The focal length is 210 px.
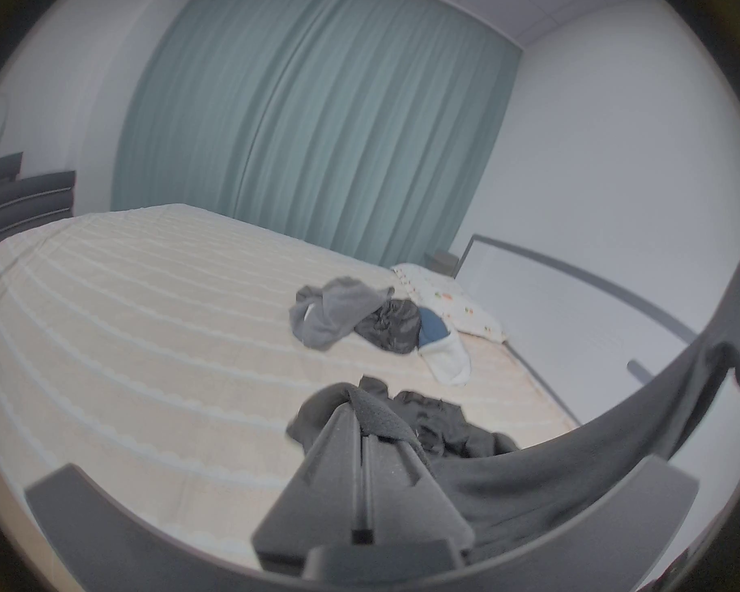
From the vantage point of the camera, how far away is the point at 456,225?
1637mm

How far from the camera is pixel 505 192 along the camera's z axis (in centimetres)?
115.9

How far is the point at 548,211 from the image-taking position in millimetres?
809

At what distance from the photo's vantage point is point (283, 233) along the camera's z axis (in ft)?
4.80

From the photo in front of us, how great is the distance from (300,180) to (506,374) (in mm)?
1622

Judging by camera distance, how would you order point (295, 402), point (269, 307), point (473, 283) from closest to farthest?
point (295, 402) < point (269, 307) < point (473, 283)

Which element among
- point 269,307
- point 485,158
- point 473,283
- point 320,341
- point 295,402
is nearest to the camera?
point 295,402

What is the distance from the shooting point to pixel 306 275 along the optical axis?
73.3 centimetres

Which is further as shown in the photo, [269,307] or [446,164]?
[446,164]

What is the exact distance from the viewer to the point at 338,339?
47.1cm

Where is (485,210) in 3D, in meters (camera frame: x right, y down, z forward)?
(0.828, -0.610, 1.335)

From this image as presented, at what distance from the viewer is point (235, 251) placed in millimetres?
678

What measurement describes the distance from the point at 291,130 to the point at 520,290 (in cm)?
172.2

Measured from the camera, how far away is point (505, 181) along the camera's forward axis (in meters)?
1.17

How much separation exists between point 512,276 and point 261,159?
175.5 centimetres

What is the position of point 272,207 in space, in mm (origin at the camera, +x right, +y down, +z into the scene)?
(-713, -652, 1384)

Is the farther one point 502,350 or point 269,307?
point 502,350

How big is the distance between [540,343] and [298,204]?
5.355ft

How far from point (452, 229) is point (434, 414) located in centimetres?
164.8

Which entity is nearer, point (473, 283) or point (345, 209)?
point (473, 283)

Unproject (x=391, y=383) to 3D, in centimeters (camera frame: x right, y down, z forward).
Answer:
(4.5, 17.7, 40.6)

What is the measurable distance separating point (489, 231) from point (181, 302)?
154.2 cm

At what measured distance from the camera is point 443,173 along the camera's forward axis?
1459 millimetres
